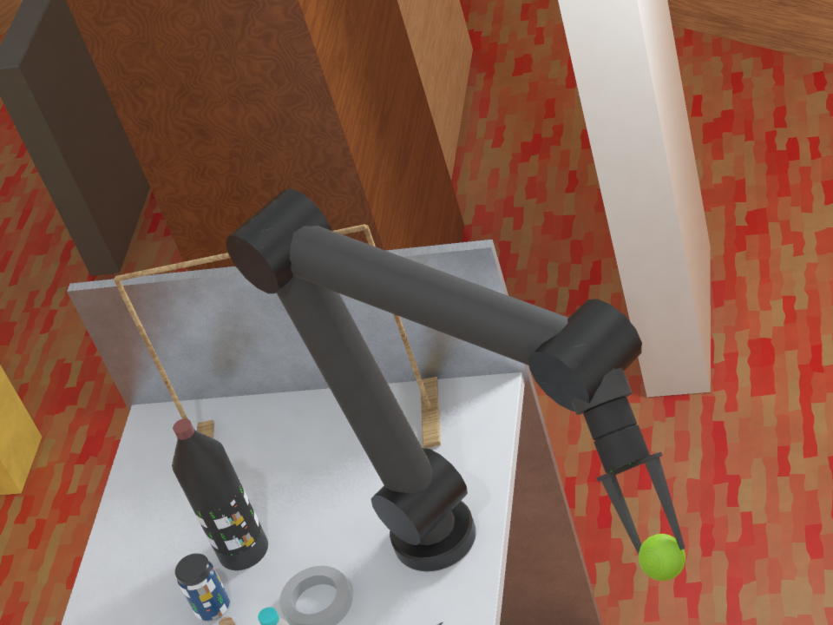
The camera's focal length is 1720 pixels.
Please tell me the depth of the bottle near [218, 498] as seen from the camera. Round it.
2.7m.
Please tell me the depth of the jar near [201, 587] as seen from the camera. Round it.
2.7m.
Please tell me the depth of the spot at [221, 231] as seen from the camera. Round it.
3.8m.
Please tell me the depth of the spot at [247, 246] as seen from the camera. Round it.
2.4m.
